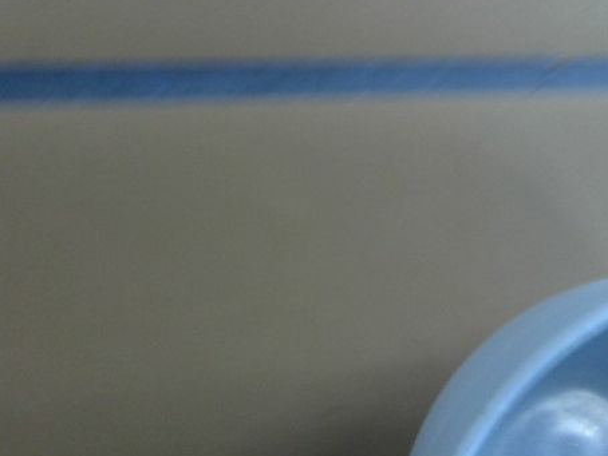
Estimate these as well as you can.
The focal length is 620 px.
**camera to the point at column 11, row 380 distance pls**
It's 18.7 cm away.

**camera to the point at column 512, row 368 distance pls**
14.8 cm.

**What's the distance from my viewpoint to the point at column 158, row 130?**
I'd estimate 18.8 cm.

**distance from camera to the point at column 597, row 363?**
It's about 17.4 cm away.

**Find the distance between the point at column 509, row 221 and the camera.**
The point at column 509, row 221 sits about 20.1 cm away.

